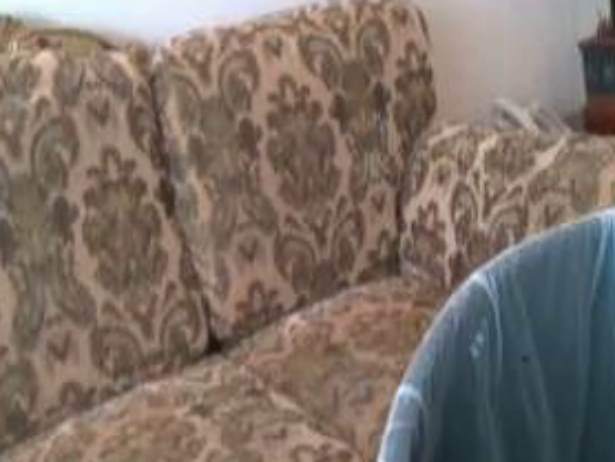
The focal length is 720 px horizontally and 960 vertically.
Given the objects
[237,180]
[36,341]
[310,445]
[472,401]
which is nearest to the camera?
[472,401]

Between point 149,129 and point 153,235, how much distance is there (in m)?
0.17

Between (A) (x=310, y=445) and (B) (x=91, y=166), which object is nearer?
(A) (x=310, y=445)

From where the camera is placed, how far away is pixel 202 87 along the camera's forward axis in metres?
1.66

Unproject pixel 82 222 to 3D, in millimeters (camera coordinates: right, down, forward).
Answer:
(-466, -11, 1526)

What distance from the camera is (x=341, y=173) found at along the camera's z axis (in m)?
1.79

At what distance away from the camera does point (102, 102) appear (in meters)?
1.57

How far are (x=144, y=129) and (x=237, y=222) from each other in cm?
25.3

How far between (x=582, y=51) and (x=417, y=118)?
0.96 meters

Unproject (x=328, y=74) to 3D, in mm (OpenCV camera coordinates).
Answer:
(53, -283, 1788)

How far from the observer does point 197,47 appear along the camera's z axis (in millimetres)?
1681

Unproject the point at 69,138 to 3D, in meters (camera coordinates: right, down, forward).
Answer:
(-0.490, -0.140, 1.528)

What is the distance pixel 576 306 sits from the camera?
0.23m

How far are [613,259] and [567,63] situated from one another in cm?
264.8

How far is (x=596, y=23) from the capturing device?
275.3cm

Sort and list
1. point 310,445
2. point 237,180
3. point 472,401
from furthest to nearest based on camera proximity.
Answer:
point 237,180 → point 310,445 → point 472,401

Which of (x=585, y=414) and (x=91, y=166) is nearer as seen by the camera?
(x=585, y=414)

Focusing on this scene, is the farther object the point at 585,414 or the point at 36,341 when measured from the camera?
the point at 36,341

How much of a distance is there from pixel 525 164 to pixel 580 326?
4.754 ft

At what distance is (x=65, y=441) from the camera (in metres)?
1.38

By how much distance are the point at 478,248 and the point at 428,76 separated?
453mm

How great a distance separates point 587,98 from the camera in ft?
8.48

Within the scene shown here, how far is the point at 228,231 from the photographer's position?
1.66 meters
